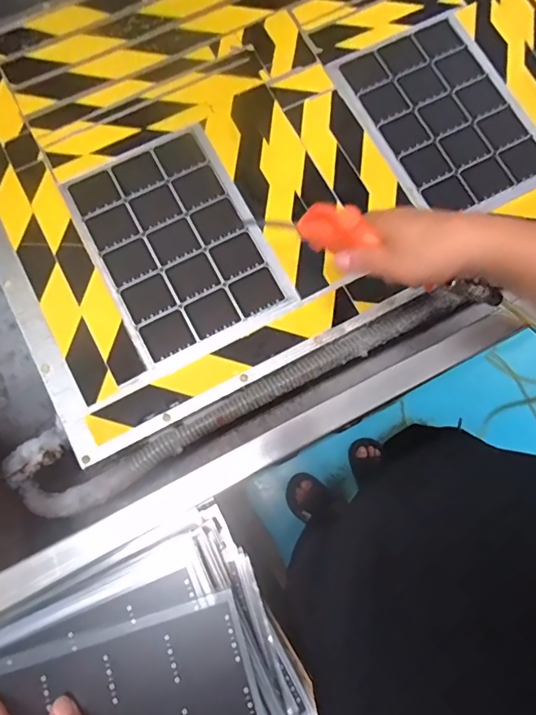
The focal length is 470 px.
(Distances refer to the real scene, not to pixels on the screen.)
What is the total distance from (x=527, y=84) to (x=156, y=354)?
599 millimetres

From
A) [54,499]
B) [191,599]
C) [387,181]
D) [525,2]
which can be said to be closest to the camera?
[191,599]

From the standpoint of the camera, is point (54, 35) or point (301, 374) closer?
point (301, 374)

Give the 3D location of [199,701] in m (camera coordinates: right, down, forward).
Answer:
(-0.057, 0.286, 0.374)

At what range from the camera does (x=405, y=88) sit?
2.078 feet

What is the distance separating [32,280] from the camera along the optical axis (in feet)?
1.848

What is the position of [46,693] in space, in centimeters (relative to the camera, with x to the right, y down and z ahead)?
(-18.1, 27.5, 37.1)

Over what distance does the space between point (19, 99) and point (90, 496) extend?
519mm

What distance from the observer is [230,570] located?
46.1 centimetres

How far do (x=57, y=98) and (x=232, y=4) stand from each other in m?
0.270

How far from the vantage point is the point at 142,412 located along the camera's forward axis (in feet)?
1.734

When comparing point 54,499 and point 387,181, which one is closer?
point 54,499

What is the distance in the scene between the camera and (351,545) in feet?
1.475

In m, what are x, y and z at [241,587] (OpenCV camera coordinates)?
(-0.027, 0.232, 0.459)

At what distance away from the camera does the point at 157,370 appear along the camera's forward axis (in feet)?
1.764

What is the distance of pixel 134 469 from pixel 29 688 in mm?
218

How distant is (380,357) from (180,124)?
42.9 cm

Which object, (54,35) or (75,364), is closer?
(75,364)

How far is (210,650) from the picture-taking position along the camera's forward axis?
14.96 inches

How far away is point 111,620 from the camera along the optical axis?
1.272ft

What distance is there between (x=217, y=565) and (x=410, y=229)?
13.74 inches

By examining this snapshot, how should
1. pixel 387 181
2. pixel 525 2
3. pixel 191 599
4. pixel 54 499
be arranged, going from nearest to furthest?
1. pixel 191 599
2. pixel 54 499
3. pixel 387 181
4. pixel 525 2

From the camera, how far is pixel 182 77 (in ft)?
2.088
